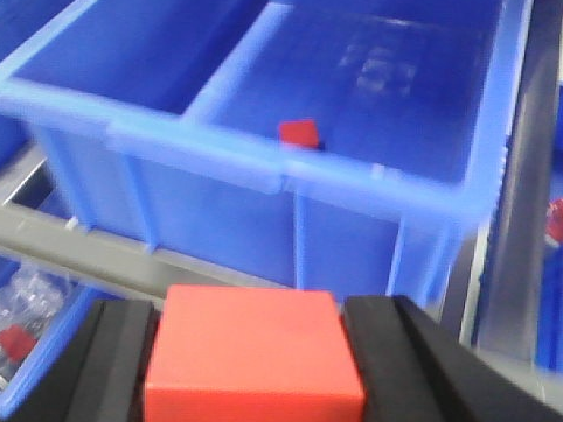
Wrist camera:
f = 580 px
Between the blue bin located at (x=224, y=147) and the steel shelf rail located at (x=49, y=227), the distance is 253 mm.
Of the steel shelf rail located at (x=49, y=227) and the blue bin located at (x=224, y=147), nearest the camera position is the blue bin.
From the viewpoint of this photo, the spot at pixel (x=222, y=357) is 96 mm away.
Of the spot at pixel (x=429, y=202) and the red cube located at (x=252, y=387), the one nearer the lens is the red cube located at (x=252, y=387).
